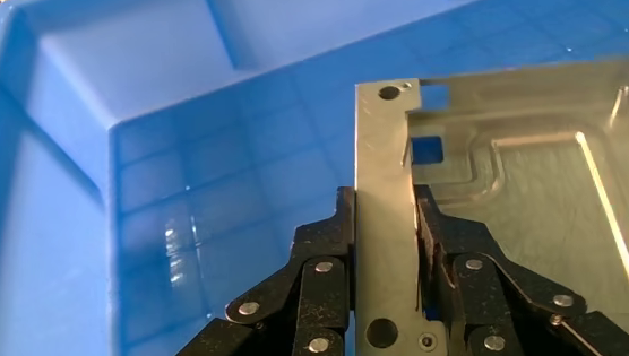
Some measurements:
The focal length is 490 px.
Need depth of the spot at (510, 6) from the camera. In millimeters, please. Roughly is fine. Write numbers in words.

three hundred forty-six millimetres

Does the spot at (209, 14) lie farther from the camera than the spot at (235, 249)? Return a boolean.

true

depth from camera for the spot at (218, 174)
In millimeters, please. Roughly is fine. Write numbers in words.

two hundred ninety millimetres

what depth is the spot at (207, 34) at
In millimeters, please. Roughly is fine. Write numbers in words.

three hundred eighteen millimetres

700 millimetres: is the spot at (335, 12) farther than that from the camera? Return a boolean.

false

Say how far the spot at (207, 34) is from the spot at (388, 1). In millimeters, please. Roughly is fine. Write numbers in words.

one hundred twenty-four millimetres

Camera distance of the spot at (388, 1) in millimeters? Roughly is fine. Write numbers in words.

three hundred thirty-nine millimetres

